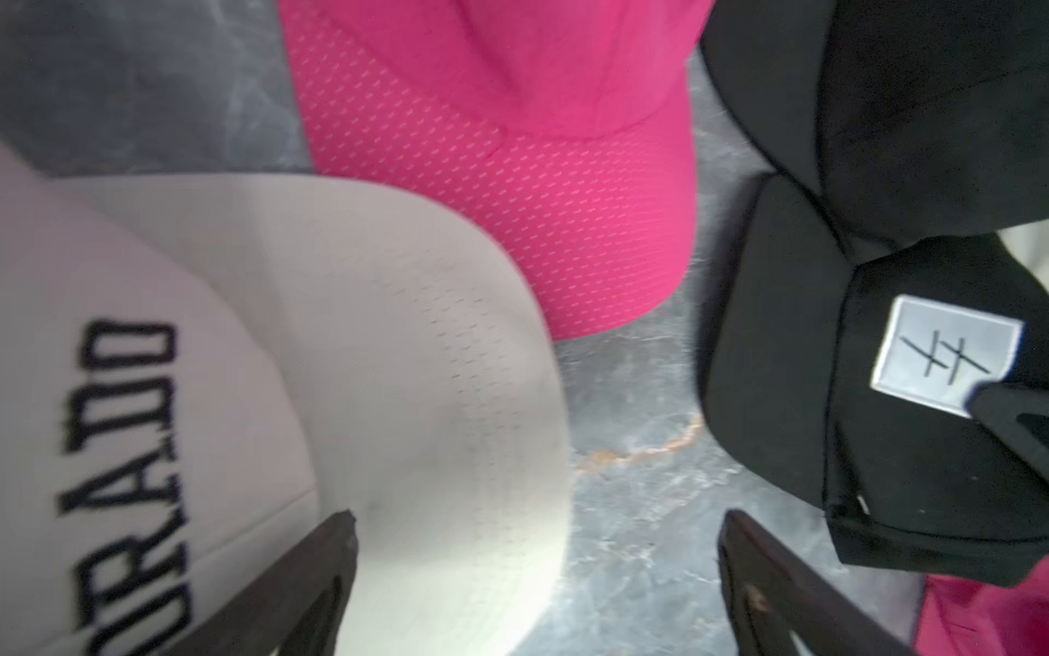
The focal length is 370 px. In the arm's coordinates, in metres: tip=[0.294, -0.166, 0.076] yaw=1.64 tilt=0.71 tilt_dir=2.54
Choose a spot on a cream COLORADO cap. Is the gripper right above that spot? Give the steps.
Cream COLORADO cap: at (340, 340)
Spot straight below the gripper: (462, 470)
Error right in the picture ≈ -0.045 m
Error up in the picture ≈ 0.046 m
Picture right, in the arm's axes = (cos(yaw), sin(yaw)) = (cos(1.64), sin(1.64)) = (-0.069, 0.998)
Picture up, in the arm's axes = (-sin(yaw), cos(yaw)) = (-0.998, -0.069)
Move = error right × picture right + error up × picture up = -0.045 × (-0.069, 0.998) + 0.046 × (-0.998, -0.069) = (-0.043, -0.048) m
New position = tip + move = (0.294, -0.166) + (-0.043, -0.048) = (0.251, -0.214) m
Length of the move = √((-0.043)² + (-0.048)²) = 0.064 m
Lined up (within 0.02 m)? 0.064 ≥ 0.02, so no
